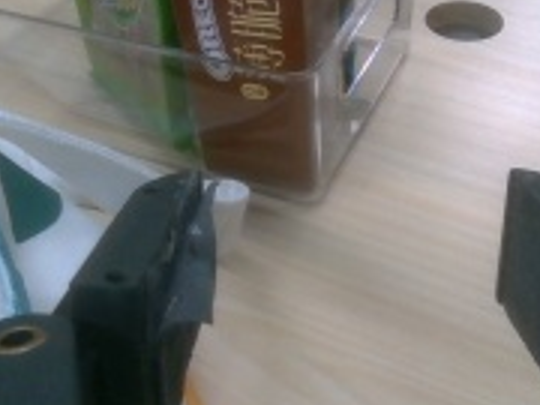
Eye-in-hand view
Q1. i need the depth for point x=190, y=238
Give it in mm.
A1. 91

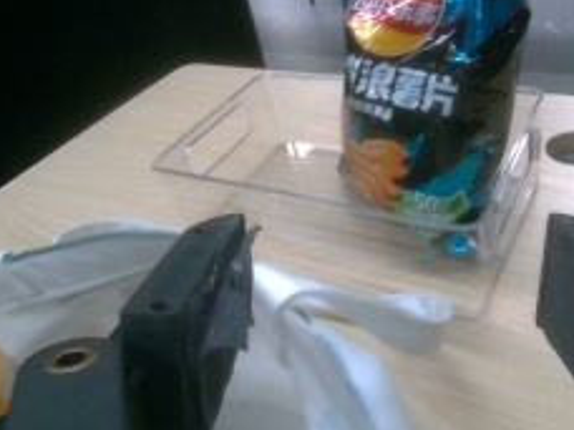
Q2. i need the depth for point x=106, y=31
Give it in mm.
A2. 1529

